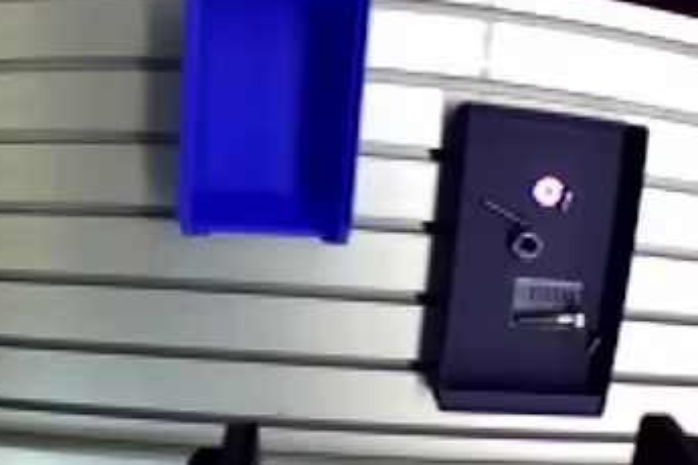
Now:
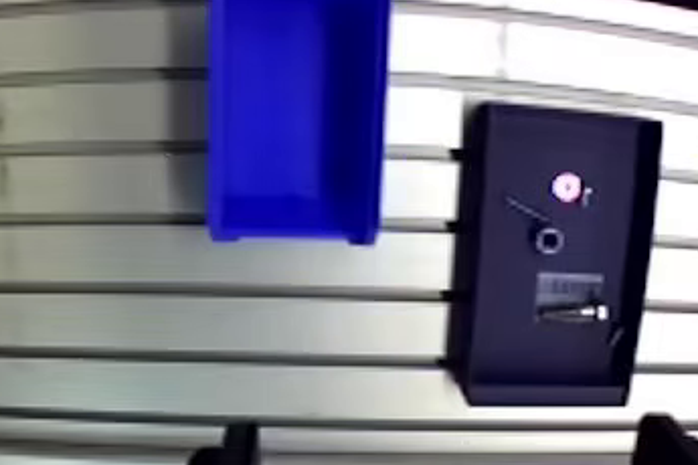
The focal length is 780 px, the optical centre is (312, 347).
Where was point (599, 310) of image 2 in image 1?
[577, 318]
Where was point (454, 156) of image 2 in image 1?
[433, 156]
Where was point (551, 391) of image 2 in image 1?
[525, 398]
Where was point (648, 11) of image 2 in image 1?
[637, 14]
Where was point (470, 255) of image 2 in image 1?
[446, 258]
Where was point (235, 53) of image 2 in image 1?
[214, 45]
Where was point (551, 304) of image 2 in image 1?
[528, 310]
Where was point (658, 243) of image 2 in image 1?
[640, 251]
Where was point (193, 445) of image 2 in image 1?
[163, 441]
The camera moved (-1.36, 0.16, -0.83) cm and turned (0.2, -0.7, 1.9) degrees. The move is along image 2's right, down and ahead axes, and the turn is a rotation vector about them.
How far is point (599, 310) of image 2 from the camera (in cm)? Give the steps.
In image 1: (577, 318)
Lens distortion: too large to triangulate
Depth ≈ 53.2 cm
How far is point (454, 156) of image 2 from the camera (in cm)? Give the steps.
In image 1: (433, 156)
Lens distortion: too large to triangulate
Depth ≈ 51.7 cm
